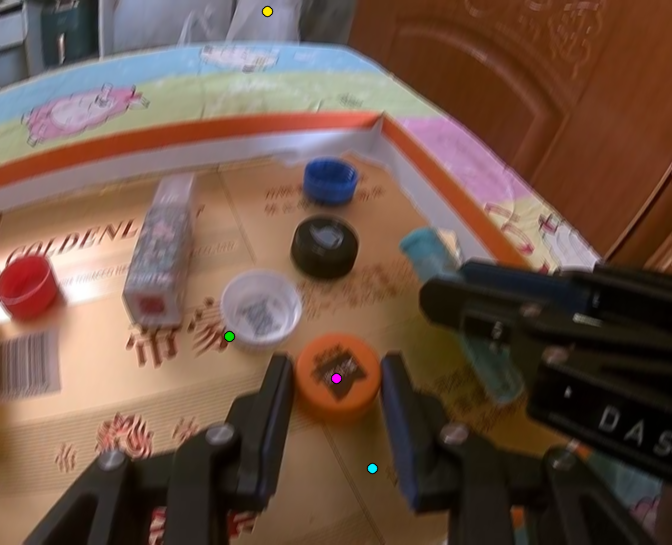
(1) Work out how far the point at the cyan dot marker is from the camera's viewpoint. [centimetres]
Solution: In camera coordinates, the point at the cyan dot marker has a depth of 11.4 cm.
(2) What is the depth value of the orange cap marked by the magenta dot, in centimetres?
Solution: In camera coordinates, the orange cap marked by the magenta dot has a depth of 11.6 cm.
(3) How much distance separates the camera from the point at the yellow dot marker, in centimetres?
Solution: From the viewpoint of this photo, the point at the yellow dot marker is 100.4 cm away.
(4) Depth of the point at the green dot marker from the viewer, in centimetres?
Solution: Relative to the camera, the point at the green dot marker sits at a depth of 13.3 cm.
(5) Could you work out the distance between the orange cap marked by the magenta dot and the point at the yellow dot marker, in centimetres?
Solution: Straight-line distance, the orange cap marked by the magenta dot to the point at the yellow dot marker: 131.0 cm.
